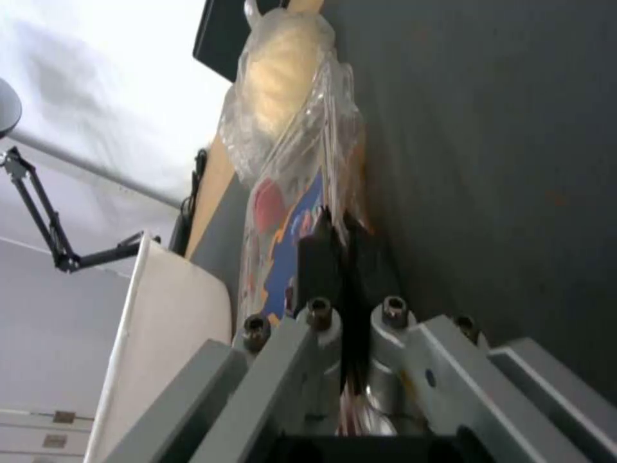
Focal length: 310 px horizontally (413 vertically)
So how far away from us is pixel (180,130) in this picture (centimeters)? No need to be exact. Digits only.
75
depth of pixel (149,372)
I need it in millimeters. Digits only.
228
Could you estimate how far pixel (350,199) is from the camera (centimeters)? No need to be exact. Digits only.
15
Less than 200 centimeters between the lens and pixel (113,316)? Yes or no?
Yes.
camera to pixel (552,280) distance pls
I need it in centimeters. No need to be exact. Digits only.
10
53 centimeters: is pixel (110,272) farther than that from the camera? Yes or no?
Yes.
